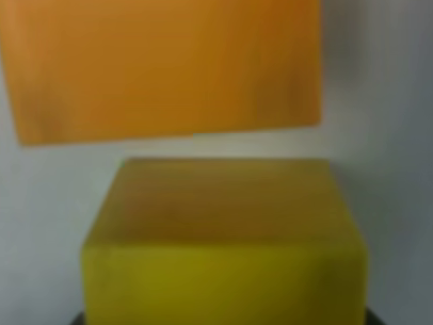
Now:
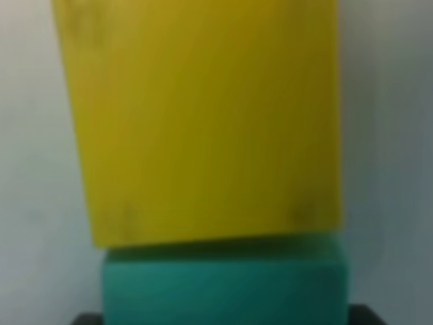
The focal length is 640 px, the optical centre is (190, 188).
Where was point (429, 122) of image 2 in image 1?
[426, 193]
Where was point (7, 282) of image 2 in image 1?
out of view
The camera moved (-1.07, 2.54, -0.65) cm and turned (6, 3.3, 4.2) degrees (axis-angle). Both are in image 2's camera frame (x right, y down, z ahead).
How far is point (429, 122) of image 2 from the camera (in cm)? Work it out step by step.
In image 1: (426, 193)
Lens distortion: small
With the camera's turn undone = (426, 193) rotated by (-6, -3.3, -4.2) degrees = (388, 244)
Disparity in y = 244 - 122 = 122 px
Pixels from centre = 244 - 188 = 56 px
Depth = (focal length * move down - pixels from centre * move ahead) / disparity = (640 * 2.54 - 56 * (-0.65)) / 122 = (1625.6 - (-36.4)) / 122 = 1662 / 122 = 13.6 cm
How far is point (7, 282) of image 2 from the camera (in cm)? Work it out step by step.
In image 1: out of view, so can't triangulate
Estimated depth: about 14.2 cm
